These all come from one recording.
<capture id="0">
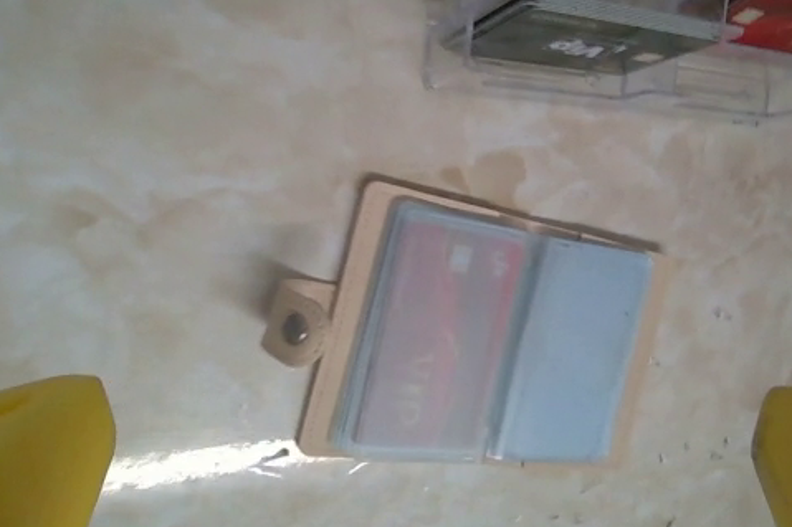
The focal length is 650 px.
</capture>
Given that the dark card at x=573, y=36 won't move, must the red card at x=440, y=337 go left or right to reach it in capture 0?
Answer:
right
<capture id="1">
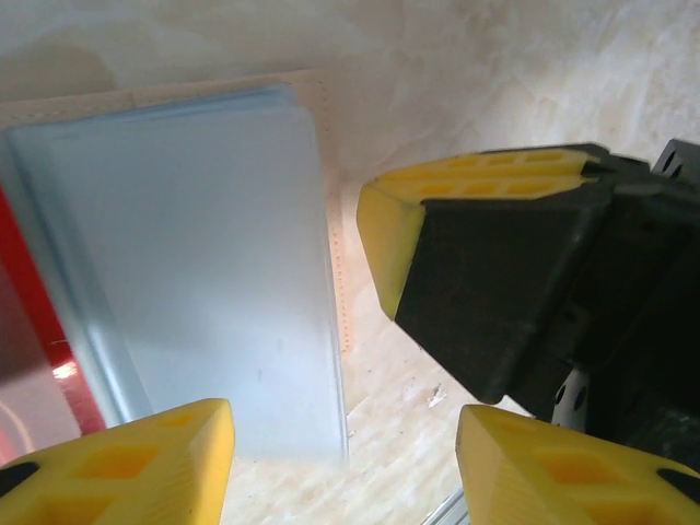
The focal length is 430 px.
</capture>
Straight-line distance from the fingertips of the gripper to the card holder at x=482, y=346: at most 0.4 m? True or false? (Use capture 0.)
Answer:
true
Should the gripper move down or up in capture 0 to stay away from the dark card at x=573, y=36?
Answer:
down
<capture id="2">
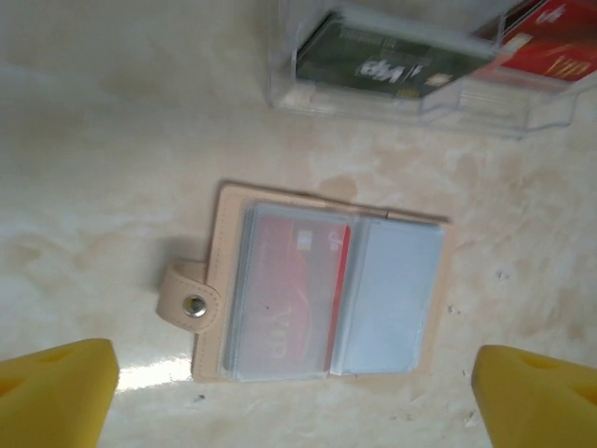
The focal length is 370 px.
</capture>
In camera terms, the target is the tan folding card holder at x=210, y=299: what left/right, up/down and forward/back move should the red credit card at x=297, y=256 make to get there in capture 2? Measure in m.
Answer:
0.039 m to the left, 0.016 m down, 0.034 m back
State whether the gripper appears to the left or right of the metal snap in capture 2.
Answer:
right
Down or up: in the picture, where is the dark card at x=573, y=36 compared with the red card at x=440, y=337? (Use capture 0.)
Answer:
up
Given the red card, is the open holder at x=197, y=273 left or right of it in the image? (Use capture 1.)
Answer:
right
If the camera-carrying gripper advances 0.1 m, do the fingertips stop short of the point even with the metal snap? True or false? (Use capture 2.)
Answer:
false
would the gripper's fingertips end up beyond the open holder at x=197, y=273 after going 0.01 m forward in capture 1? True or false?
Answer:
false
